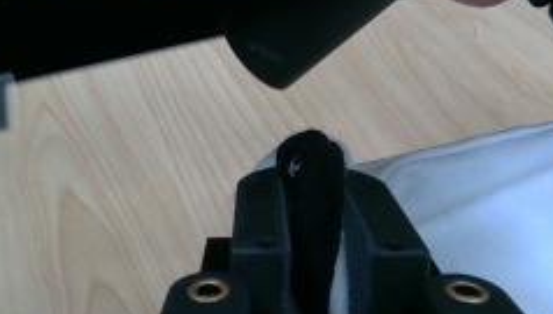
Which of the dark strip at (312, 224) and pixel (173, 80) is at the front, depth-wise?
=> the dark strip at (312, 224)
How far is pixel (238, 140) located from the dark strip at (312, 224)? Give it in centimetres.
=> approx. 18.1 centimetres
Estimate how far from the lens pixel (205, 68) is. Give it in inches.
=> approx. 12.5 inches
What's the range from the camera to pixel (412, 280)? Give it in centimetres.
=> approx. 7.6 centimetres
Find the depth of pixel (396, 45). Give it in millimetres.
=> approx. 345 millimetres
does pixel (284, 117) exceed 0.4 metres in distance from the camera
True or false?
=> false
